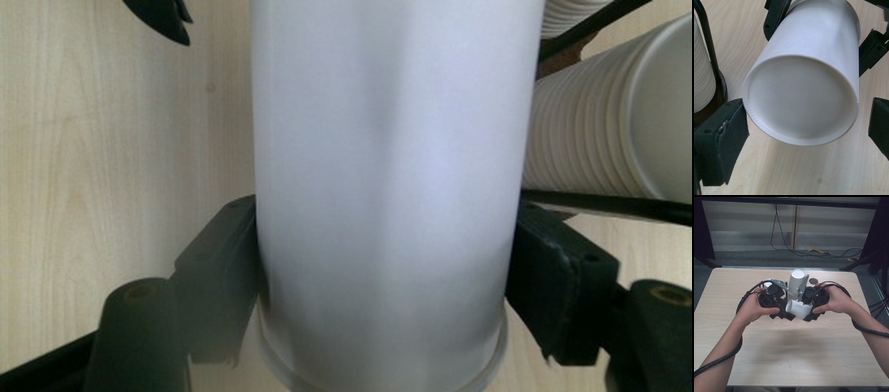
* **d_depth(the spot at pixel [674, 221], the spot at pixel [446, 244]):** 4.1cm
* **distance between the paper cup located at [384, 164] and the spot at pixel [66, 254]:** 22.3cm
* **the spot at pixel [66, 254]/the spot at pixel [364, 31] closer to camera:** The spot at pixel [364, 31]
* **the paper cup located at [384, 164] z distance from camera:** 6.3cm
* **measured depth of the spot at pixel [520, 283]:** 8.4cm
